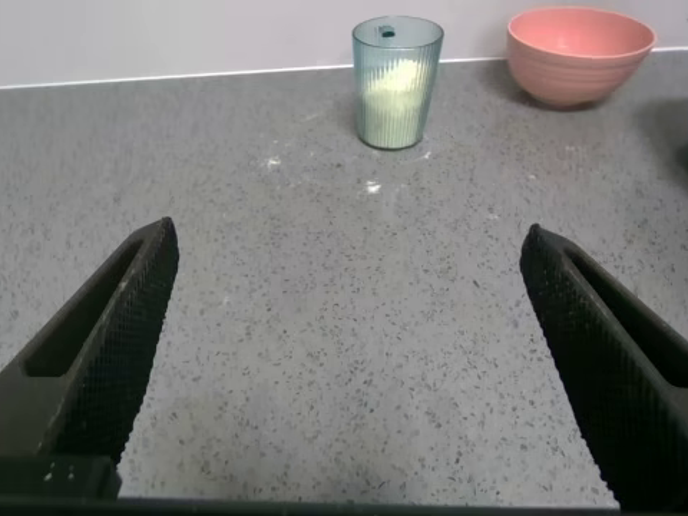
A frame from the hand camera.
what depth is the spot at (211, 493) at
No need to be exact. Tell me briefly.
About 10 inches from the camera.
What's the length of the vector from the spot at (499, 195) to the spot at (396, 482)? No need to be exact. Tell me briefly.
Around 11 inches.
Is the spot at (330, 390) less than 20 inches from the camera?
yes
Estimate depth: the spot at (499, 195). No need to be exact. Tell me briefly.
Maybe 17 inches.
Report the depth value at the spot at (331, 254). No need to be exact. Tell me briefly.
15 inches, roughly.
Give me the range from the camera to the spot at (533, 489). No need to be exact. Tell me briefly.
Close to 10 inches.
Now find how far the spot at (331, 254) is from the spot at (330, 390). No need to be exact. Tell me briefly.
Around 5 inches.
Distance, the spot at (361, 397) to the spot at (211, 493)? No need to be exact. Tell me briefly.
Best guess: 4 inches.
